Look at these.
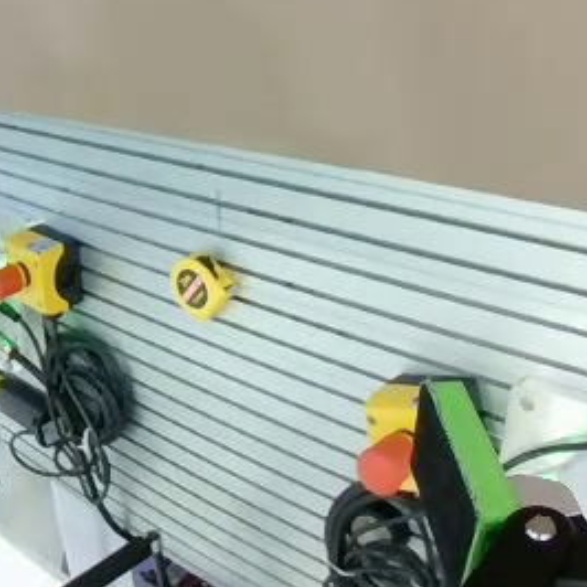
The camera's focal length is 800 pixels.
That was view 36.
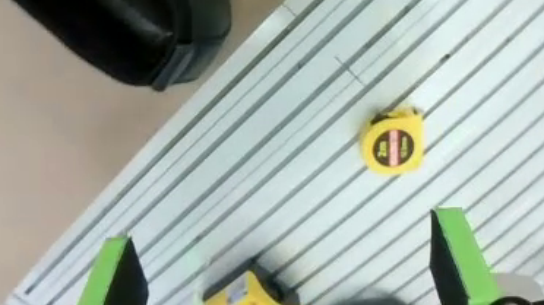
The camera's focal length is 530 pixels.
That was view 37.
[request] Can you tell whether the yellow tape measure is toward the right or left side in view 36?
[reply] left
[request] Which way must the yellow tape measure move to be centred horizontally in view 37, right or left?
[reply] left
